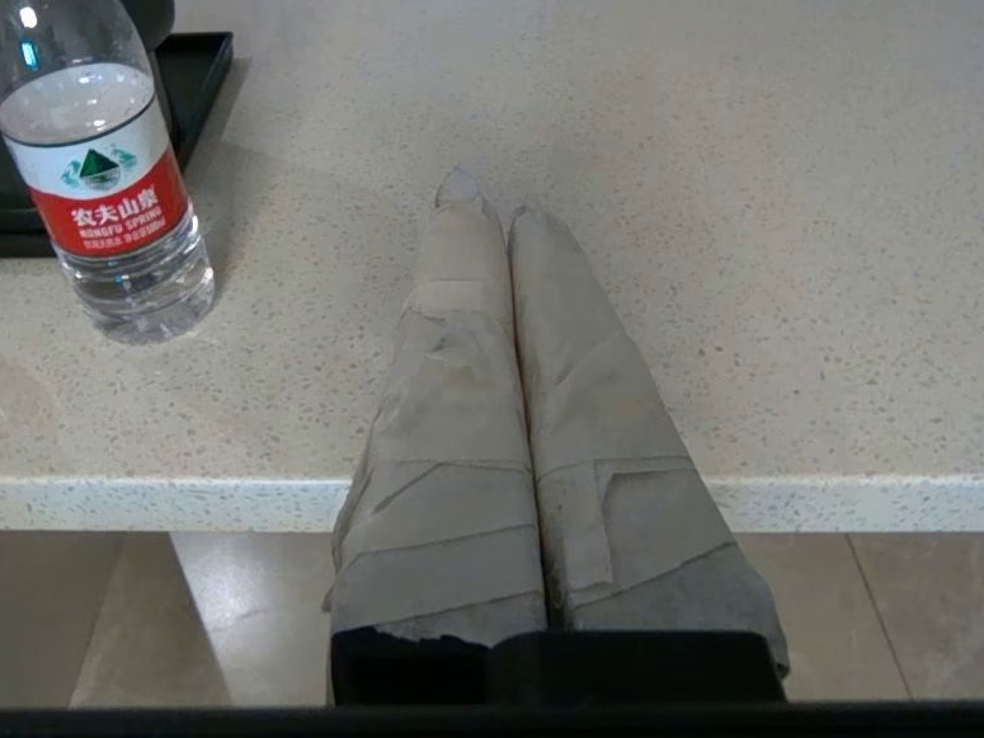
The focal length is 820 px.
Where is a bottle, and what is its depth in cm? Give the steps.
Location: (55, 45)
Edges: (1, 131), (149, 62)
Apparent size = √((149 - 1)² + (131 - 62)²) = 163 px
Actual size ≈ 6.1 cm
Depth = focal length · actual size / apparent size = 820 · 6.1 / 163 = 30.7 cm
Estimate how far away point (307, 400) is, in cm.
35.7
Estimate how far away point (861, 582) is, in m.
1.173
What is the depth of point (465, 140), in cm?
49.9
